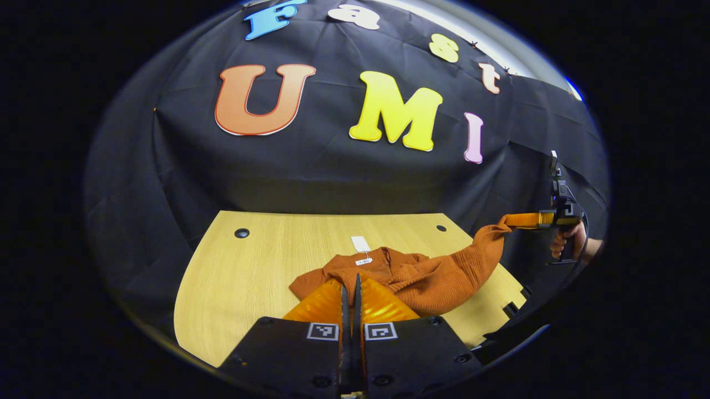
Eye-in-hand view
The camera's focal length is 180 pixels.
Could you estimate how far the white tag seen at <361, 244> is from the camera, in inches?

21.2 inches

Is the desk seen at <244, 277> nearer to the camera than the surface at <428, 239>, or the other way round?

The desk seen at <244, 277>

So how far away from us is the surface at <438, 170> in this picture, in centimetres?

65.9 centimetres

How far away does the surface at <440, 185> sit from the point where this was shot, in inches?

28.3 inches

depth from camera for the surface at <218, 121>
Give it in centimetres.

37.0 centimetres

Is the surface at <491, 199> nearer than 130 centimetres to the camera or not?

Yes

